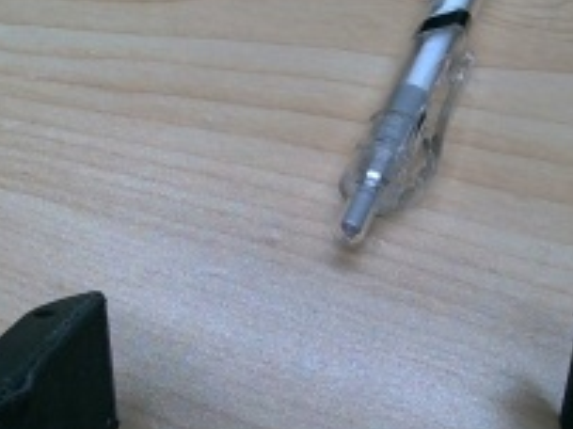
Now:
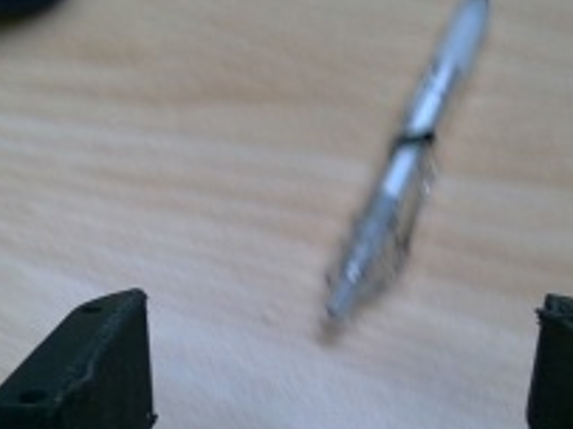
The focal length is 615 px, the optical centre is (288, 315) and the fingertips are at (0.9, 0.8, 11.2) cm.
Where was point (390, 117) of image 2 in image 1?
[415, 3]
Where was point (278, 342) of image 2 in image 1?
[284, 266]
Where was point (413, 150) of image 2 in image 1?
[443, 36]
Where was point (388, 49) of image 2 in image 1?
out of view
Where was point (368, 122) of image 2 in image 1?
[389, 11]
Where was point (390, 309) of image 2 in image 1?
[417, 222]
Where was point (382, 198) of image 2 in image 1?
[406, 96]
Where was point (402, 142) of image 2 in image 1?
[430, 27]
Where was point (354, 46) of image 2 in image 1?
out of view
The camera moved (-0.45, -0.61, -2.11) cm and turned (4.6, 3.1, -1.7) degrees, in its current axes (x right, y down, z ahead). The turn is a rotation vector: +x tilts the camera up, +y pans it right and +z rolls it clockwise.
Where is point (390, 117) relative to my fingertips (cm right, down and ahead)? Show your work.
In image 1: (415, 3)
Lens distortion: small
Corrected for the turn = (415, 3) rotated by (-4.6, -3.1, 1.7) degrees = (385, 69)
Shift in y = 69 - 117 = -48 px
Pixels from centre = 69 - 315 = -246 px
Depth = (focal length * move down - pixels from centre * move ahead) / shift = (615 * (-0.61) - (-246) * (-2.11)) / (-48) = (-375.15 - 519.06) / (-48) = -894.21 / (-48) = 18.6 cm
Right of the camera = (x - centre x) * depth / focal length = (390 - 288) * 18.6 / 615 = 3.1 cm
Down from the camera = (y - centre y) * depth / focal length = (117 - 315) * 18.6 / 615 = -6.0 cm
From the fingertips = (right, down, depth) - fingertips = (3.1, -6.0, 18.6) - (0.9, 0.8, 11.2) = (2.2, -6.8, 7.4) cm
Between the fingers? no
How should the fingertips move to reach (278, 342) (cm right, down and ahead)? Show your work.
In image 1: (284, 266)
Lens distortion: small
Corrected for the turn = (284, 266) rotated by (-4.6, -3.1, 1.7) degrees = (251, 315)
Shift in x = 251 - 278 = -27 px
Pixels from centre = 251 - 288 = -37 px
Depth = (focal length * move right - pixels from centre * move ahead) / shift = (615 * (-0.45) - (-37) * (-2.11)) / (-27) = (-276.75 - 78.07) / (-27) = -354.82 / (-27) = 13.1 cm
Right of the camera = (x - centre x) * depth / focal length = (278 - 288) * 13.1 / 615 = -0.2 cm
Down from the camera = (y - centre y) * depth / focal length = (342 - 315) * 13.1 / 615 = 0.6 cm
From the fingertips = (right, down, depth) - fingertips = (-0.2, 0.6, 13.1) - (0.9, 0.8, 11.2) = (-1.1, -0.2, 1.9) cm
Between the fingers? no
